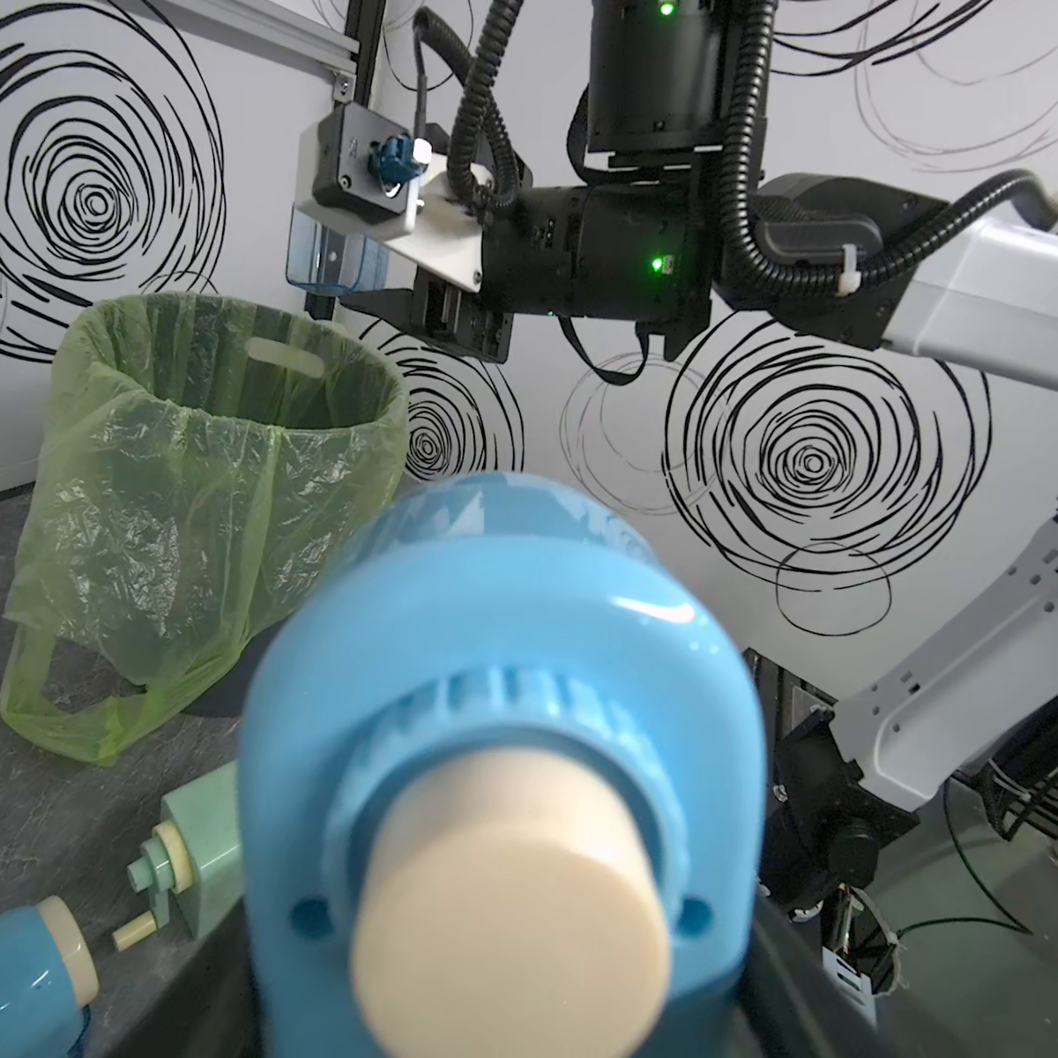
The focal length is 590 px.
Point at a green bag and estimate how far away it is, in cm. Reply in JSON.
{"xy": [279, 398], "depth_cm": 48.2}
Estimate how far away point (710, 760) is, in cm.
6.2
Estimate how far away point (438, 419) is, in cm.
85.1
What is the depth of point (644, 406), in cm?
71.5
